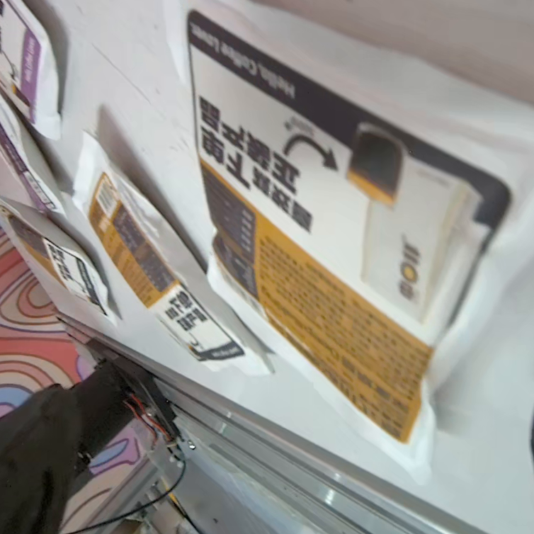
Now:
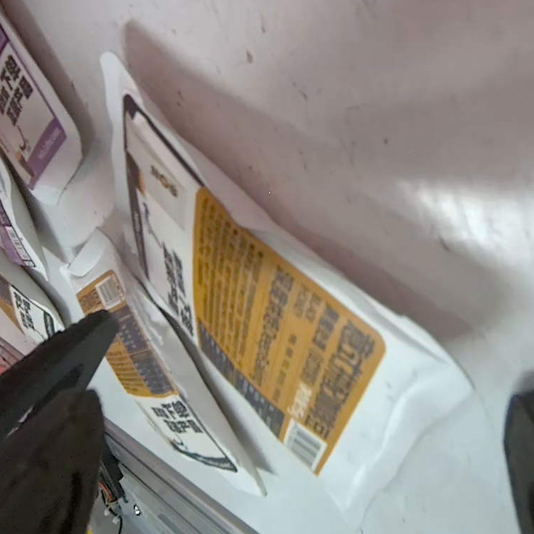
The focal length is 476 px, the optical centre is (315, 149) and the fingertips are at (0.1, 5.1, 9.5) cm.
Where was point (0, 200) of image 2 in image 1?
[13, 146]
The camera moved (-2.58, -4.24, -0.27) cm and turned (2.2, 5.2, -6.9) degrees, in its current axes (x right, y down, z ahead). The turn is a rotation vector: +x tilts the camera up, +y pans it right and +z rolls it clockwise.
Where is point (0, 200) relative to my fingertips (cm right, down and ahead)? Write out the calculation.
In image 1: (13, 146)
Lens distortion: small
Without the rotation = (13, 146) rotated by (-2.2, -5.2, 6.9) degrees = (-49, 123)
Shift in y = 123 − 200 = -77 px
Pixels from centre = 123 − 149 = -26 px
Depth = (focal length × move down − pixels from centre × move ahead) ÷ shift = (476 × (-4.24) − (-26) × (-0.27)) ÷ (-77) = (-2018.24 − 7.02) ÷ (-77) = -2025.26 ÷ (-77) = 26.3 cm
Right of the camera = (x − centre x) × depth ÷ focal length = (0 − 315) × 26.3 ÷ 476 = -17.4 cm
Down from the camera = (y − centre y) × depth ÷ focal length = (200 − 149) × 26.3 ÷ 476 = 2.8 cm
Offset = (right, down, depth) − fingertips = (-17.4, 2.8, 26.3) − (0.1, 5.1, 9.5) = (-17.5, -2.3, 16.8) cm
Between the fingers? no
